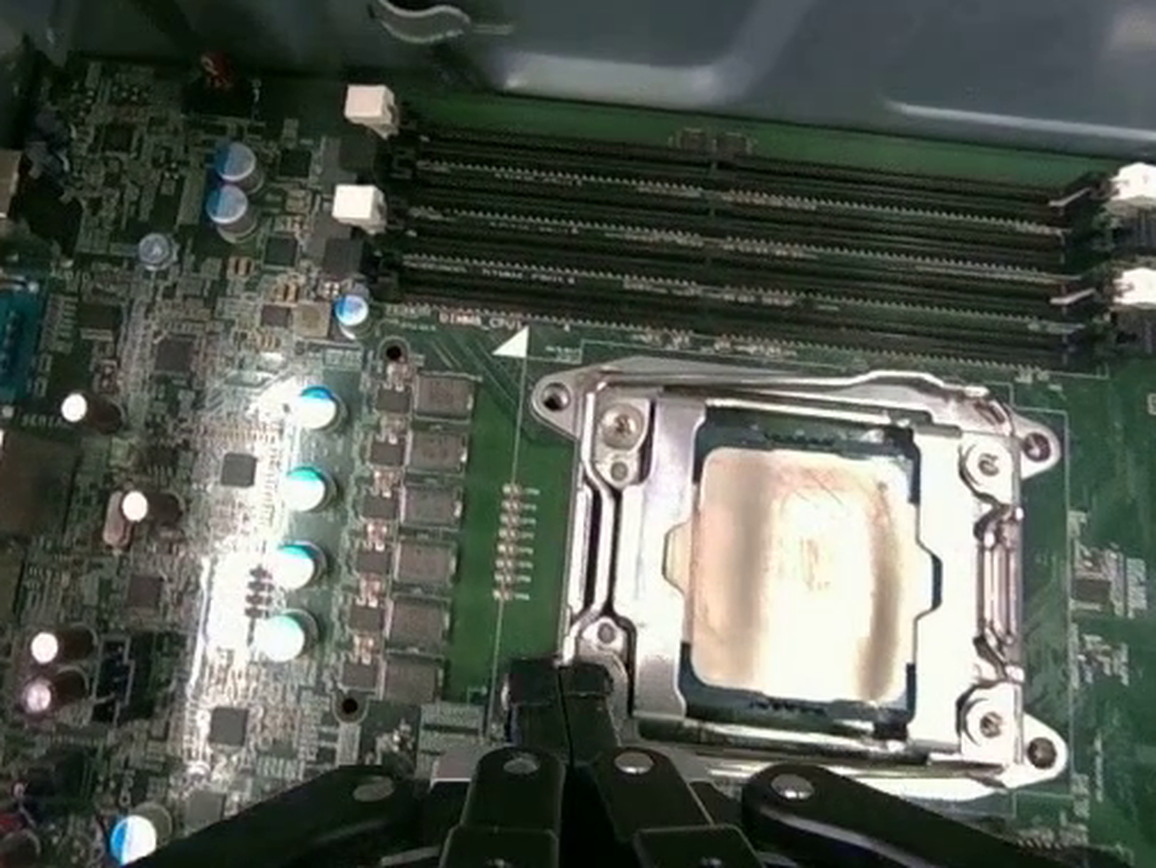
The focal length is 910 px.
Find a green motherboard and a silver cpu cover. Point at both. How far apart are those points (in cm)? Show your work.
Green motherboard: pixel (207, 342), depth ≈ 17.8 cm
Silver cpu cover: pixel (795, 548), depth ≈ 16.4 cm
Gap across the image ≈ 11.7 cm
Depth gap = 17.8 − 16.4 = 1.4 cm
Straight-line distance = √(gap across the image² + depth gap²) = √(11.7² + 1.4²) = 11.8 cm
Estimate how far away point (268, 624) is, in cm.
16.0
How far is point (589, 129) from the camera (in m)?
0.187
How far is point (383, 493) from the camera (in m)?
0.172
